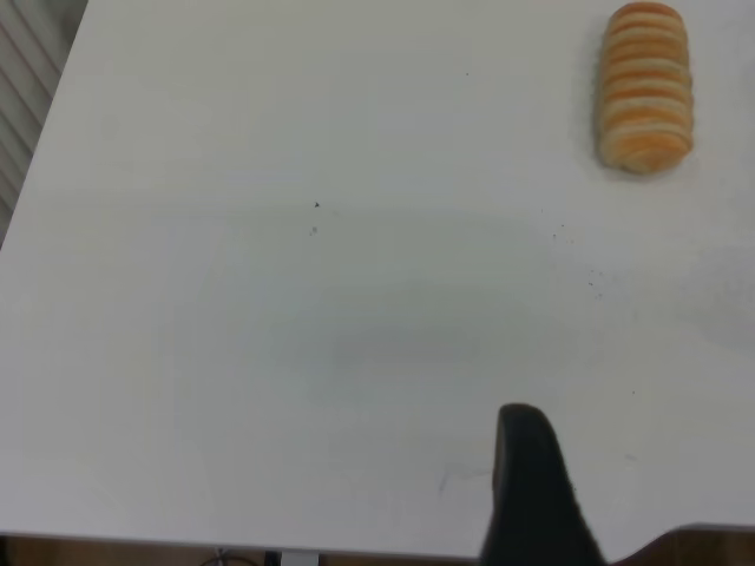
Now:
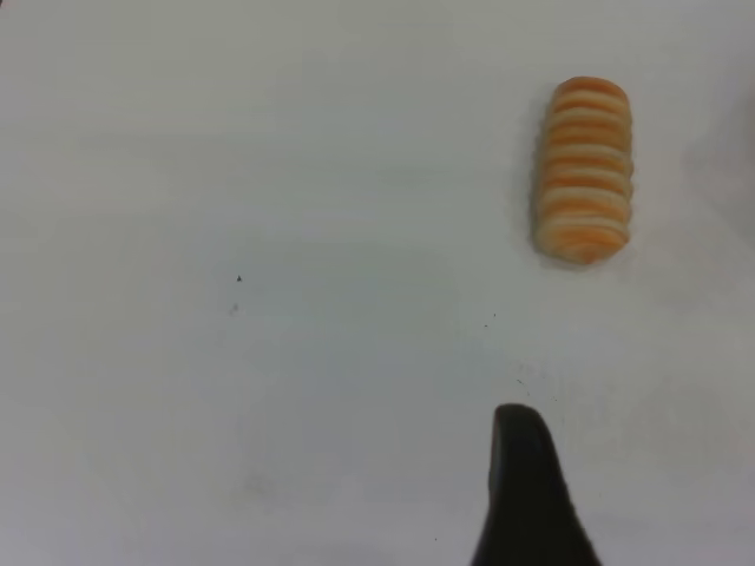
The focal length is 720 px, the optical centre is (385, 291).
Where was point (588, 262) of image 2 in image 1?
[652, 170]
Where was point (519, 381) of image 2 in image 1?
[591, 283]
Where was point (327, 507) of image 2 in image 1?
[412, 400]
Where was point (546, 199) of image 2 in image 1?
[608, 113]
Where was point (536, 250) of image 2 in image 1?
[600, 165]
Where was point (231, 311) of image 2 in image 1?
[313, 233]
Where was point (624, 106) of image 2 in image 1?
[679, 25]
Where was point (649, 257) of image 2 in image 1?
[714, 166]
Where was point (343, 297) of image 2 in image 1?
[416, 216]
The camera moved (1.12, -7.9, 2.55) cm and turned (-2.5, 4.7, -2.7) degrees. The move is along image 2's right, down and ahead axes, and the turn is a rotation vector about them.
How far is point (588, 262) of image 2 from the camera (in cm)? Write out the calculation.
In image 1: (652, 170)
Lens distortion: small
Corrected for the turn = (652, 170) rotated by (2.5, -4.7, 2.7) degrees = (594, 152)
Parallax in y = 152 - 262 = -110 px
Pixels from centre = 152 - 291 = -139 px
Depth = (focal length * move down - pixels from centre * move ahead) / parallax = (720 * (-7.9) - (-139) * 2.55) / (-110) = (-5688 - (-354.45)) / (-110) = -5333.55 / (-110) = 48.5 cm
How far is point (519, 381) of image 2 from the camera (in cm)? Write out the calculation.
In image 1: (591, 283)
Lens distortion: small
Corrected for the turn = (591, 283) rotated by (2.5, -4.7, 2.7) degrees = (530, 260)
Parallax in y = 260 - 381 = -121 px
Pixels from centre = 260 - 291 = -31 px
Depth = (focal length * move down - pixels from centre * move ahead) / parallax = (720 * (-7.9) - (-31) * 2.55) / (-121) = (-5688 - (-79.05)) / (-121) = -5608.95 / (-121) = 46.4 cm
